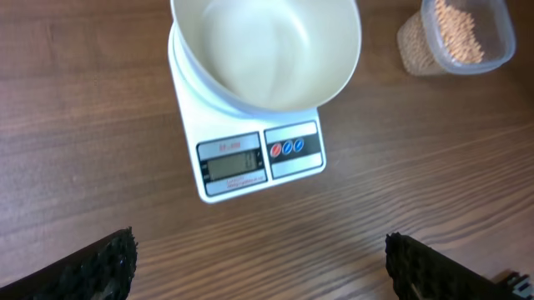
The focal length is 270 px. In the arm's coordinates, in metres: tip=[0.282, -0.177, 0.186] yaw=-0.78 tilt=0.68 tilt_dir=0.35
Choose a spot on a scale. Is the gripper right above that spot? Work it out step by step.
Scale: pixel (256, 151)
Spot straight below the gripper: (202, 209)
Offset right in the image: about 0.051 m
Offset up in the image: about 0.062 m
Image right, in the arm's axes = (cos(yaw), sin(yaw)) = (cos(-0.78), sin(-0.78)) = (0.711, -0.703)
Image up, in the arm's axes = (-sin(yaw), cos(yaw)) = (0.703, 0.711)
Move = offset right * image right + offset up * image up = 0.051 * (0.711, -0.703) + 0.062 * (0.703, 0.711) = (0.080, 0.008) m
Target = tip + move = (0.282, -0.177) + (0.080, 0.008) = (0.362, -0.169) m
Distance to move = sqrt(0.080^2 + 0.008^2) = 0.080 m
Lined up (within 0.02 m)? 0.080 >= 0.02, so no
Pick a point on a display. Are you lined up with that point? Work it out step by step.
Display: pixel (234, 165)
Spot straight below the gripper: (202, 209)
Offset right in the image: about 0.029 m
Offset up in the image: about 0.046 m
Image right, in the arm's axes = (cos(yaw), sin(yaw)) = (cos(-0.78), sin(-0.78)) = (0.711, -0.703)
Image up, in the arm's axes = (-sin(yaw), cos(yaw)) = (0.703, 0.711)
Move = offset right * image right + offset up * image up = 0.029 * (0.711, -0.703) + 0.046 * (0.703, 0.711) = (0.053, 0.012) m
Target = tip + move = (0.282, -0.177) + (0.053, 0.012) = (0.335, -0.165) m
Distance to move = sqrt(0.053^2 + 0.012^2) = 0.054 m
Lined up (within 0.02 m)? 0.054 >= 0.02, so no
